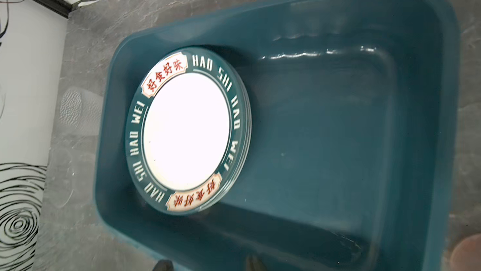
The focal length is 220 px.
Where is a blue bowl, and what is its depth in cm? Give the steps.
Position in the image: (342, 56)
Opposite edges: (100, 137), (451, 164)
Apparent span = √((451 - 100)² + (164 - 137)²) = 352 px
Real span ≈ 35.4 cm
Depth = focal length · real span / apparent span = 220 · 35.4 / 352 = 22.1 cm
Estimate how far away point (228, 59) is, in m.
0.28
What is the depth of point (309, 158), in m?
0.23
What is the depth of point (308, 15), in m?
0.19
